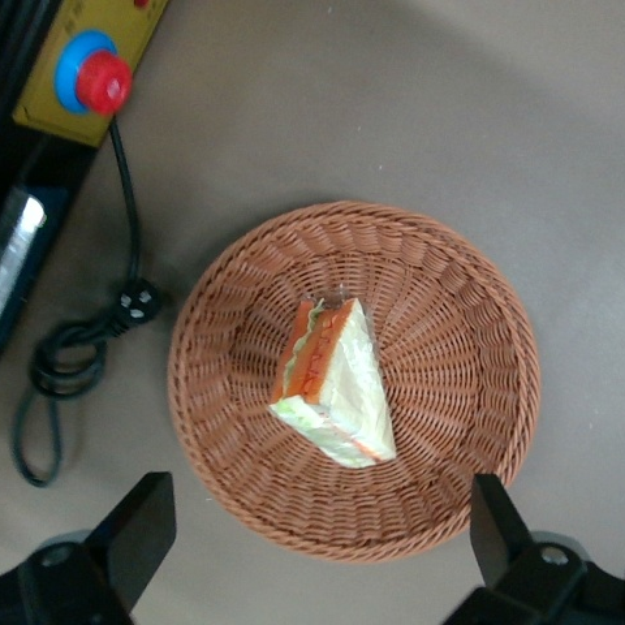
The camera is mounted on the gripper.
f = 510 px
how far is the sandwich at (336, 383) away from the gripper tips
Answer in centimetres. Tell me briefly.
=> Distance from the fingertips to the sandwich at (336, 383): 17.1 cm.
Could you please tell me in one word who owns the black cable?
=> Unknown
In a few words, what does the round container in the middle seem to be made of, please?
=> Woven wicker or a similar material
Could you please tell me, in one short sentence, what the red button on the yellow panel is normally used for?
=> A button like that is normally pressed to stop a machine quickly in an emergency.
